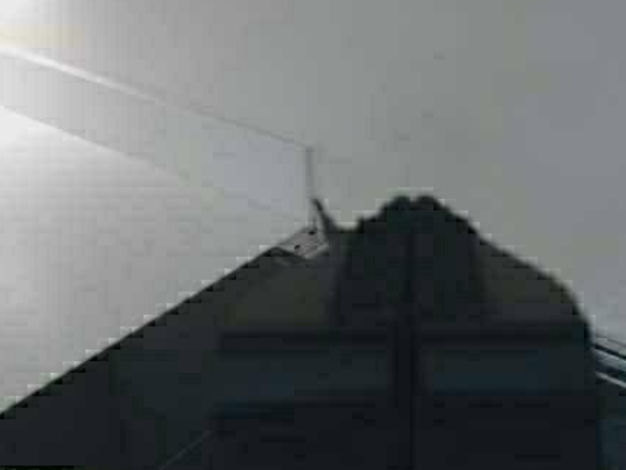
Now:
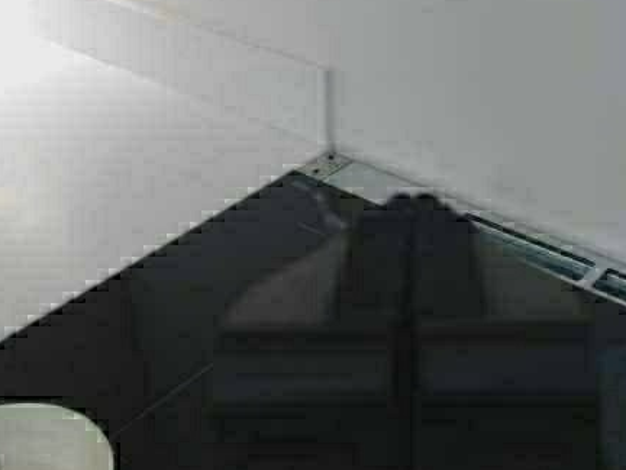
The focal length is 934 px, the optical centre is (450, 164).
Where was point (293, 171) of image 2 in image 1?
[273, 248]
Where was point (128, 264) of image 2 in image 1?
[105, 346]
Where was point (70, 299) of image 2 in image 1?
[48, 380]
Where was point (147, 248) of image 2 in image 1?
[124, 330]
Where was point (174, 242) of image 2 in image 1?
[151, 324]
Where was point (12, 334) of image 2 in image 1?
out of view
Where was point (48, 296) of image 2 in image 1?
[26, 377]
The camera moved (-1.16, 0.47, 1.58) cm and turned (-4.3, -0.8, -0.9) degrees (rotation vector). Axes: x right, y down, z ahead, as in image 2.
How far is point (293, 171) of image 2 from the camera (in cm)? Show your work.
In image 1: (273, 248)
Lens distortion: small
Without the rotation = (273, 248) rotated by (4.3, 0.8, 0.9) degrees = (286, 175)
Shift in x = 286 − 293 = -7 px, too small to triangulate
Depth ≈ 101.5 cm
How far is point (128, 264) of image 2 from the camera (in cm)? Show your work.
In image 1: (105, 346)
Lens distortion: small
Without the rotation = (105, 346) rotated by (4.3, 0.8, 0.9) degrees = (121, 268)
Shift in x = 121 − 128 = -7 px, too small to triangulate
Depth ≈ 86.4 cm
